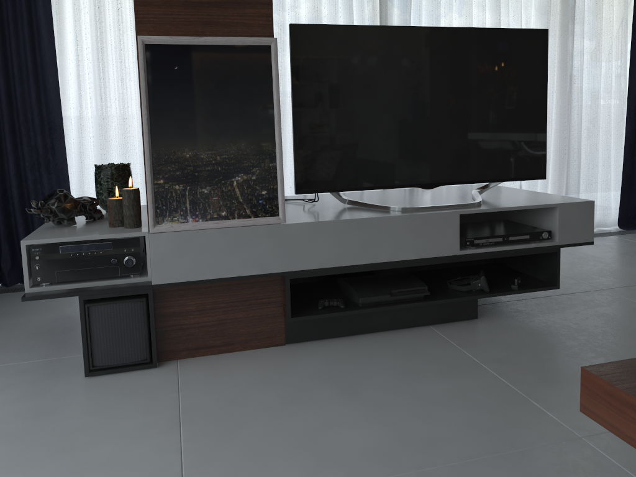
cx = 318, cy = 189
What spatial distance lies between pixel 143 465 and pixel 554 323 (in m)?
1.75

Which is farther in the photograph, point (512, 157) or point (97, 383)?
point (512, 157)

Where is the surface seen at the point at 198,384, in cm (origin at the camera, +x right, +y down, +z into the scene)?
(-41, 67, 188)

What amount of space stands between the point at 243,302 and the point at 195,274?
23 cm

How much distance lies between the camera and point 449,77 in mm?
2443

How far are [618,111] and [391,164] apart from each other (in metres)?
2.81

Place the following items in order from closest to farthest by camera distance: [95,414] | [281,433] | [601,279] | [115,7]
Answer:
[281,433]
[95,414]
[601,279]
[115,7]

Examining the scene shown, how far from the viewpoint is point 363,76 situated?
2338 mm

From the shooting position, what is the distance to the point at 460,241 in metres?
2.35

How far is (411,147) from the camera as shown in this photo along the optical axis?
2427 mm

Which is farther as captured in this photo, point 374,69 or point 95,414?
point 374,69

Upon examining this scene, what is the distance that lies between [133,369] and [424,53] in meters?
1.74

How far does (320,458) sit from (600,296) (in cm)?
188

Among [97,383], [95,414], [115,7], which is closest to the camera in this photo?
[95,414]

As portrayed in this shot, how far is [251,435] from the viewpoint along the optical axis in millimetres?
1561

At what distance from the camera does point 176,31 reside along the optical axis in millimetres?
1979

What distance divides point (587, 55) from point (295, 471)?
394 centimetres

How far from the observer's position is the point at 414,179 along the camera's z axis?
245 centimetres

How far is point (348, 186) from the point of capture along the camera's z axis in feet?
7.77

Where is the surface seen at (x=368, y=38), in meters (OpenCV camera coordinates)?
(0.21, -0.64, 2.33)

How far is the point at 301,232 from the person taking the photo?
2.12 metres

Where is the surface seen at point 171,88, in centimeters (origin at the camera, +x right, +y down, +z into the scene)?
(-53, -36, 198)

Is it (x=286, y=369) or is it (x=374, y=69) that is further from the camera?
(x=374, y=69)
